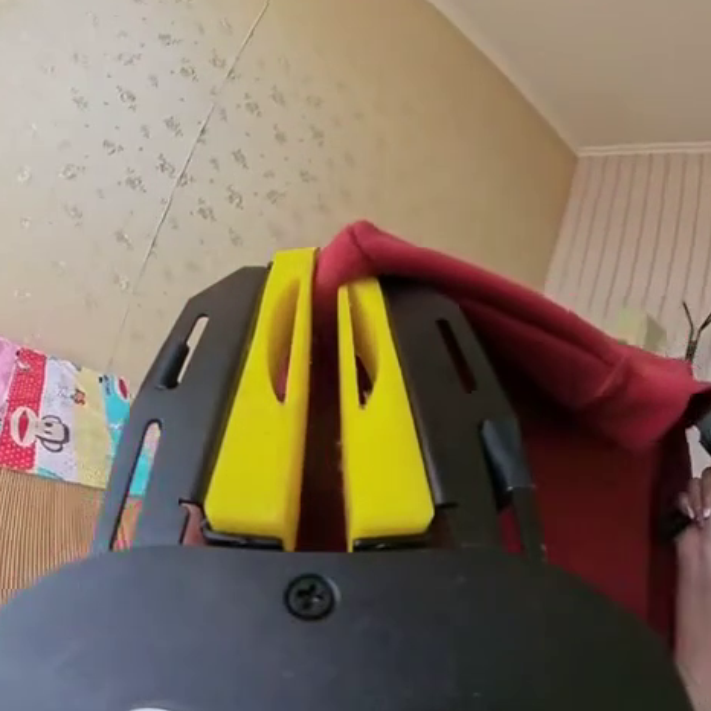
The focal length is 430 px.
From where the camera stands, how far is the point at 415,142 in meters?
2.11

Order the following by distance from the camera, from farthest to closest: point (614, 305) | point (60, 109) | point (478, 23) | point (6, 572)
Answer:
point (614, 305) → point (478, 23) → point (60, 109) → point (6, 572)

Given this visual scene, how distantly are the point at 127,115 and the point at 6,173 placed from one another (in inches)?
21.25

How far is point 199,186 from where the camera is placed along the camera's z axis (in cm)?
162.0

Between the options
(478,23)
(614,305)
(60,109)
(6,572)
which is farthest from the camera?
(614,305)

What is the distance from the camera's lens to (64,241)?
1.40 m

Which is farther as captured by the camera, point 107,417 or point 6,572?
point 107,417

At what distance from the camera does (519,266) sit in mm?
2845

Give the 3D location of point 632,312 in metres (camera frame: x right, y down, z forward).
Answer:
(1.758, -0.198, 2.421)

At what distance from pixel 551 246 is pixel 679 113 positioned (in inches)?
52.86

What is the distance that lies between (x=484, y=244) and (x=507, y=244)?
23.4 centimetres

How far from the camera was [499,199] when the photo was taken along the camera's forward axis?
2.56m

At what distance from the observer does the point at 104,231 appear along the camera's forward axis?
1.48m

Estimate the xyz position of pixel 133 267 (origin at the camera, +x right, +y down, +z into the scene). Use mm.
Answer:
(-906, -328, 1583)

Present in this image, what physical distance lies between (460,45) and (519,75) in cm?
51.0

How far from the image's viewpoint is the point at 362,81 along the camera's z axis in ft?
6.05

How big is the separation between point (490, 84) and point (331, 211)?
1.43 metres

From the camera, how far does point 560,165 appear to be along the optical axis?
2.84 metres

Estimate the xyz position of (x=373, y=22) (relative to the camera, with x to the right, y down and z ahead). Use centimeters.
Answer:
(11.5, -168.5, 176.1)

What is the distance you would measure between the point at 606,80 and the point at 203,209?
2483 millimetres

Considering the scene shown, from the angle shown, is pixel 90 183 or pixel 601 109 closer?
pixel 90 183

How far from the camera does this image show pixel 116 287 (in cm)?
157.0

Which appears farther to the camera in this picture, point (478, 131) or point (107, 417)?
point (478, 131)
